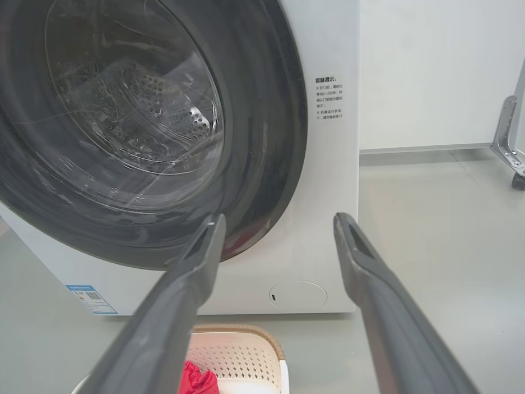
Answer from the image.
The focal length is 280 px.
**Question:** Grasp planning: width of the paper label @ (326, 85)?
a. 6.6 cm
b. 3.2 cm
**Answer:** b.

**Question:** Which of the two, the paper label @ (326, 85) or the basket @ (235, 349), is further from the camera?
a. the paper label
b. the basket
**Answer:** b.

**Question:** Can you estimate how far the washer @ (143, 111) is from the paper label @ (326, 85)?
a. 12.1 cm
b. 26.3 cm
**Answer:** b.

